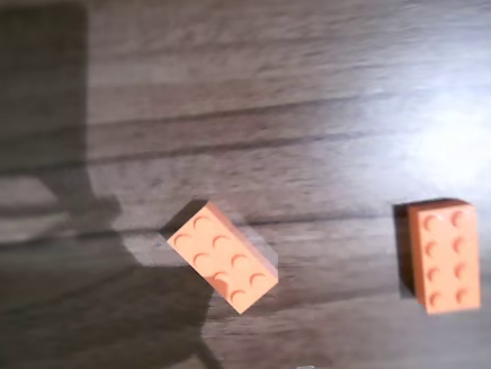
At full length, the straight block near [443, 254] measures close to thirty-three millimetres.
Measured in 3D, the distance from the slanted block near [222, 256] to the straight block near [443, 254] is sixty-four millimetres.
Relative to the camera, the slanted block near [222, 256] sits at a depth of one hundred fifteen millimetres.
